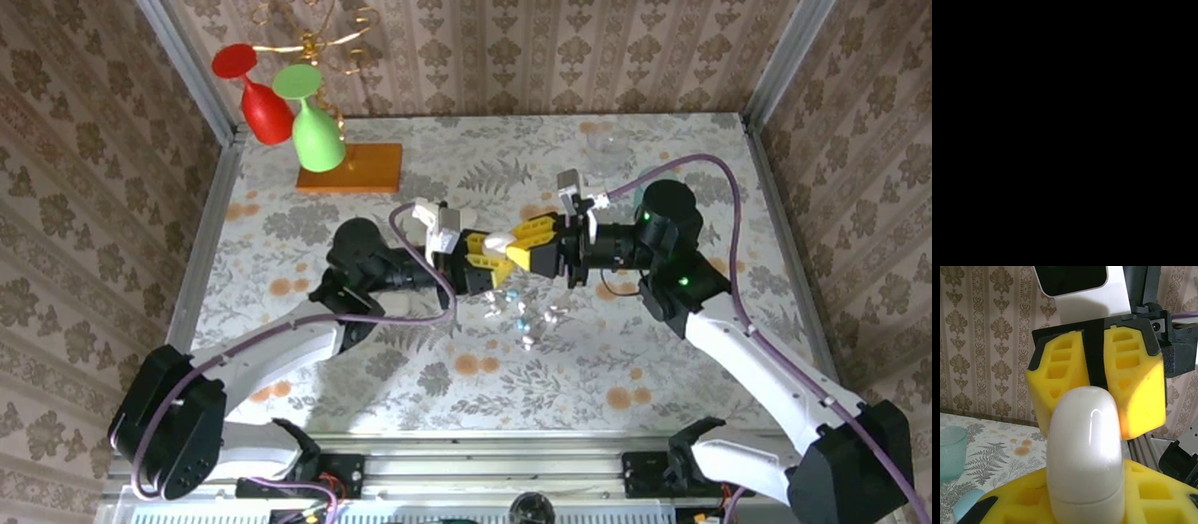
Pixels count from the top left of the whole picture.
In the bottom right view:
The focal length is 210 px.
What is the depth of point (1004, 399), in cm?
72.8
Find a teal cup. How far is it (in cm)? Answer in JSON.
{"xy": [944, 451], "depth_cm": 40.2}
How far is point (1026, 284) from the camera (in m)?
0.60
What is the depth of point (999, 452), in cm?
55.0
